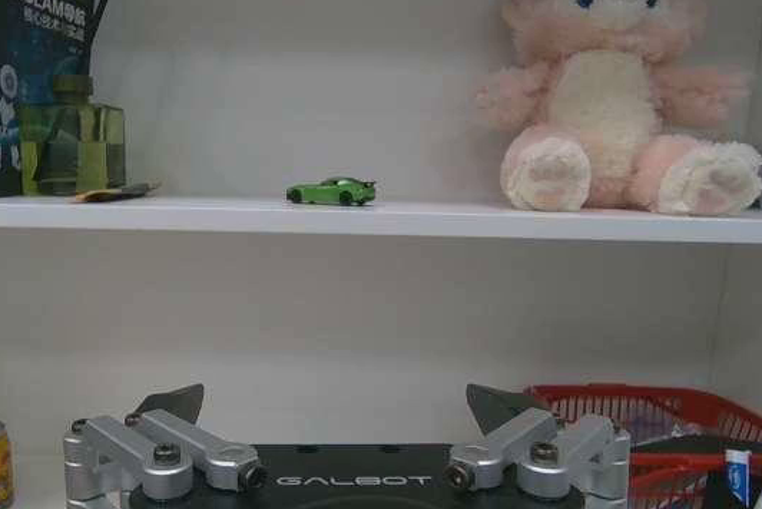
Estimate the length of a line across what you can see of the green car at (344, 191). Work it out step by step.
True size ~ 7.7 cm
Endpoints: (290, 188), (374, 193)
Apparent size = sqrt((374 - 290)**2 + (193 - 188)**2) = 84 px
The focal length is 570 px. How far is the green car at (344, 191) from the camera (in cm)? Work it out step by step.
Distance = focal length * true size / apparent size = 570 * 7.7 / 84 = 52.2 cm
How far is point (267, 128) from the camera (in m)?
0.667
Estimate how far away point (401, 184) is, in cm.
67.7
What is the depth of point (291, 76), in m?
0.656
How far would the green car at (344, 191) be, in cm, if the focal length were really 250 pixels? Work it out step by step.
Distance = focal length * true size / apparent size = 250 * 7.7 / 84 = 22.9 cm
